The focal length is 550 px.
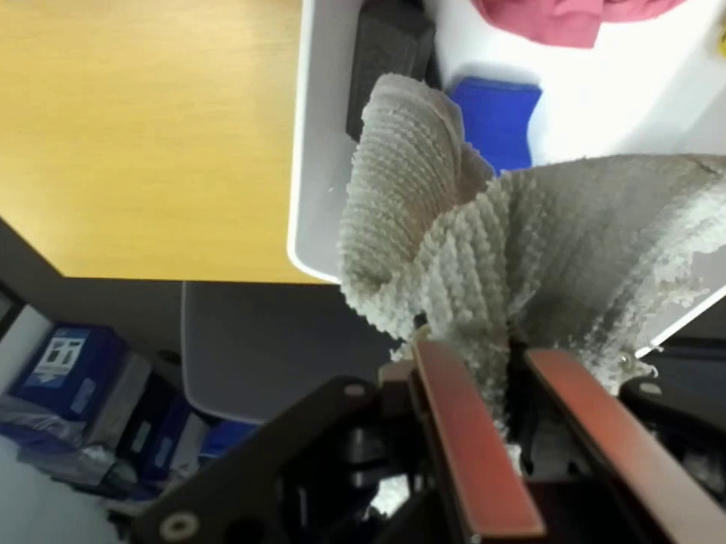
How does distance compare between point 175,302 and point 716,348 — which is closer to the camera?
point 716,348

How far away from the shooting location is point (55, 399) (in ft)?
10.61

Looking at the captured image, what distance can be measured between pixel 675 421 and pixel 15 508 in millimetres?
4109

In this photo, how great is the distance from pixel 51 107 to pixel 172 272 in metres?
0.29

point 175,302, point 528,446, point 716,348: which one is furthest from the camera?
point 175,302

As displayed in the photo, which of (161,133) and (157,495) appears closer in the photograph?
(161,133)

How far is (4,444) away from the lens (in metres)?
3.30

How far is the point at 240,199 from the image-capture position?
650 mm

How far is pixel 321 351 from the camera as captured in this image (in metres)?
0.78

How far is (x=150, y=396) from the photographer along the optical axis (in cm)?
375.0

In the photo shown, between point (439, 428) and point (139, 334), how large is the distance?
11.864 feet

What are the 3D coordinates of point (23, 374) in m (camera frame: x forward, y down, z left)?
(3.397, 0.628, 2.076)

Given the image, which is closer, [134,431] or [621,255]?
[621,255]

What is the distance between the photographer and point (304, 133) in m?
0.33

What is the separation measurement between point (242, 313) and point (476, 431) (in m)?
0.74

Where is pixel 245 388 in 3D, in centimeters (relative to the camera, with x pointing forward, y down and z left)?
(81.8, 17.3, 17.4)

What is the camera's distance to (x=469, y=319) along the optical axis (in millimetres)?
138

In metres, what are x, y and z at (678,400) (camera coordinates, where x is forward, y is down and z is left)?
(0.117, 0.027, -0.067)

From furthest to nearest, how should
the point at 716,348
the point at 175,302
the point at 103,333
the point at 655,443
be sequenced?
the point at 103,333
the point at 175,302
the point at 716,348
the point at 655,443

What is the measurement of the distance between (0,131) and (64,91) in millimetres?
139

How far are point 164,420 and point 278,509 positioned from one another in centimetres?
408.8

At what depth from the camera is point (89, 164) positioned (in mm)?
658

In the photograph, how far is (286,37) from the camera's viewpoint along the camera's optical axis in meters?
0.47
